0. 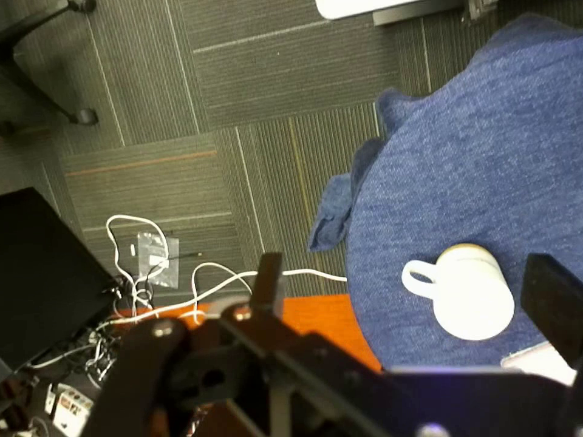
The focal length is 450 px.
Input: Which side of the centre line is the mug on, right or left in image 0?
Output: right
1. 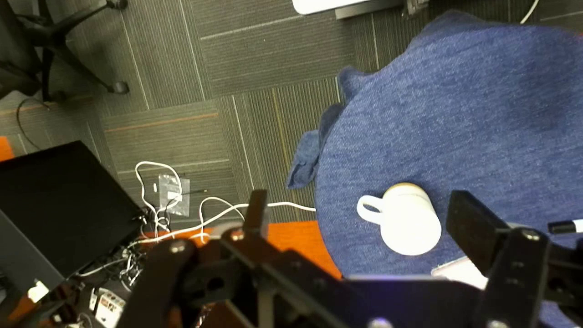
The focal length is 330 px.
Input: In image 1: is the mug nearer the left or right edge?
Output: right
